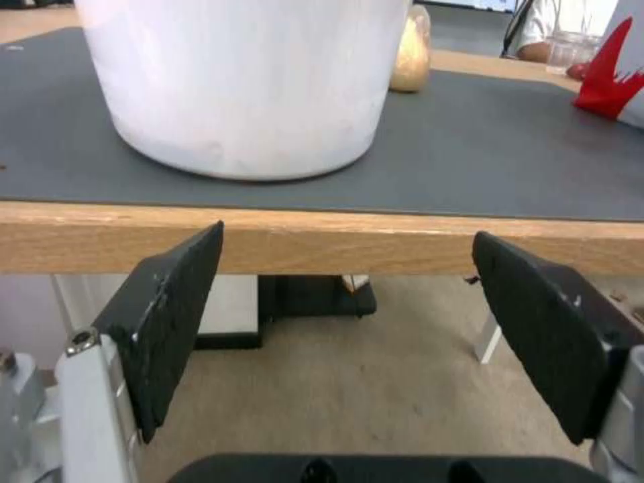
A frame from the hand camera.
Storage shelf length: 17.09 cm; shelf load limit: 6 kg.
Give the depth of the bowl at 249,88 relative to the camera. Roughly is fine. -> Somewhere near 17 centimetres.
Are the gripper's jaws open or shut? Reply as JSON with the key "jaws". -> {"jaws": "open"}
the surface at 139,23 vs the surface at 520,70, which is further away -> The surface at 520,70 sits farther back.
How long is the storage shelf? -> 17.09 cm
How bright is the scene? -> Brightly lit
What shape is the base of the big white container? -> The base of the white container is round.
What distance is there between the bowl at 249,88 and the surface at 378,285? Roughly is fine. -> About 130 centimetres, straight-line.
